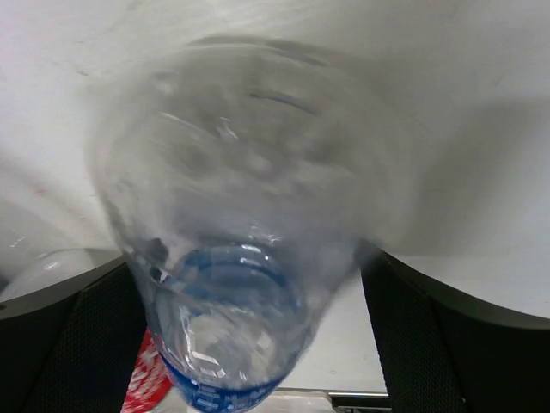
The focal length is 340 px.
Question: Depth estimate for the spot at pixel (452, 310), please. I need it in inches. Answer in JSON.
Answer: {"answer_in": 3.1}

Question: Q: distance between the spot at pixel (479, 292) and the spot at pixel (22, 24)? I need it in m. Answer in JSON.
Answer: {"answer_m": 0.211}

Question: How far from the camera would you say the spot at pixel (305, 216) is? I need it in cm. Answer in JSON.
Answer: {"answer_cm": 13.6}

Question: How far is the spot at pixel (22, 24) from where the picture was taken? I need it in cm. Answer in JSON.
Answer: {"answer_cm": 9.2}

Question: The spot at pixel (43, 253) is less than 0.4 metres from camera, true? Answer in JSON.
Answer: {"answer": true}

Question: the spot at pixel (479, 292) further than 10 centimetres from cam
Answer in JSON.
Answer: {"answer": true}

